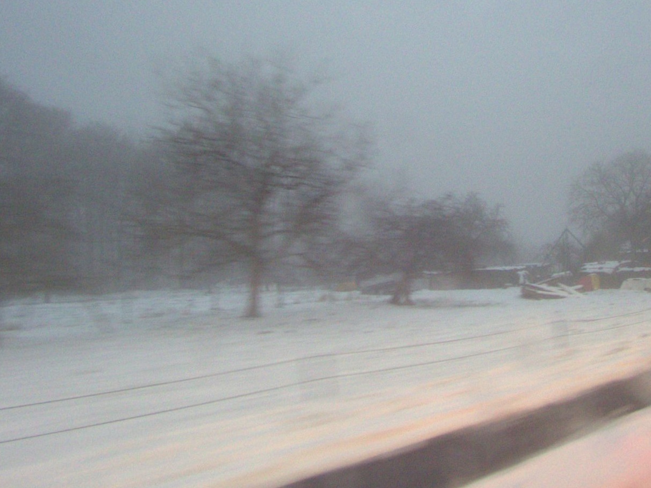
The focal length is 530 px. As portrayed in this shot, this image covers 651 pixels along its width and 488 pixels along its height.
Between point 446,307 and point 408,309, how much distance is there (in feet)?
5.50

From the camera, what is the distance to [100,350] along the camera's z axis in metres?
11.9

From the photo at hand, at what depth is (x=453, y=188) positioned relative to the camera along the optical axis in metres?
24.5

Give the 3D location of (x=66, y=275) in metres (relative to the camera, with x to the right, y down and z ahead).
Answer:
(-5.81, 0.70, 12.77)

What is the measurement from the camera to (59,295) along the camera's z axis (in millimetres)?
14698

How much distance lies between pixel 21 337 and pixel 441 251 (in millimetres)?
15512

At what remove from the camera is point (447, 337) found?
965 cm

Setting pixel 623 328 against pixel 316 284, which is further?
pixel 316 284

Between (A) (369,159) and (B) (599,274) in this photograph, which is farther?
(B) (599,274)

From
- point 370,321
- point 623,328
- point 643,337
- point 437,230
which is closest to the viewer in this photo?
point 643,337

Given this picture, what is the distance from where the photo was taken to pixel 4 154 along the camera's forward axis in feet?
42.8

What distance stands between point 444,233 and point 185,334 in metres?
12.7

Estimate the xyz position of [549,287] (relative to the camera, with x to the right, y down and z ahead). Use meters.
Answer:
(10.91, 2.01, 24.97)

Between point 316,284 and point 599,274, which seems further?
point 599,274

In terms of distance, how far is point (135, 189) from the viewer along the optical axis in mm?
16940

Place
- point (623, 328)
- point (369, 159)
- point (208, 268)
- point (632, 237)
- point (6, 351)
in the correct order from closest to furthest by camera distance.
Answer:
point (623, 328), point (6, 351), point (369, 159), point (208, 268), point (632, 237)

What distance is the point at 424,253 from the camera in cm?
2329

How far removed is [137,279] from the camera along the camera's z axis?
684 inches

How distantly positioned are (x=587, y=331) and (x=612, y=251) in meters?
44.5

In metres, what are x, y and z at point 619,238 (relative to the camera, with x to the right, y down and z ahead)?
(24.41, -0.47, 42.03)

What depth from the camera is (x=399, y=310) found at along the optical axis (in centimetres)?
1949

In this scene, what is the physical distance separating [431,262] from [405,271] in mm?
3477

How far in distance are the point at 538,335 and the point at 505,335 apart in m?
0.68
